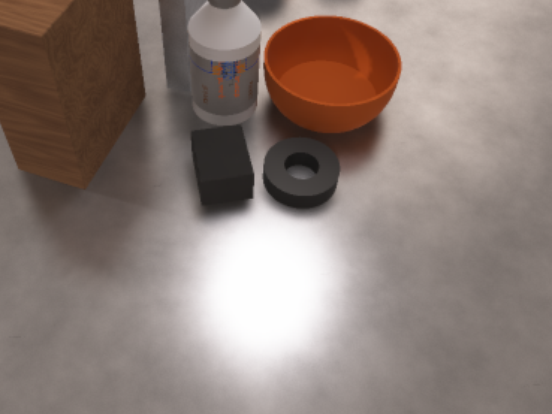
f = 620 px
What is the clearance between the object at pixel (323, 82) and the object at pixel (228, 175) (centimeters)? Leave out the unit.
5
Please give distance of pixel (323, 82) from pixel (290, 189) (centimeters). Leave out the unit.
16
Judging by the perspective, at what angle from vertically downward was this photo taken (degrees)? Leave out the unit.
36
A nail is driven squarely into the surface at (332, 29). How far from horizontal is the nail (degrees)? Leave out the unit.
4
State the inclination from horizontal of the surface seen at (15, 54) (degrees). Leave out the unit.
90
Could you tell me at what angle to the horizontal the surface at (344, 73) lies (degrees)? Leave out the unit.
1
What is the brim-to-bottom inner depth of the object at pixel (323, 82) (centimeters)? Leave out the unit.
5
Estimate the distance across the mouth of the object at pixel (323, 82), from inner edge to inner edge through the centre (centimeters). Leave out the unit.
13
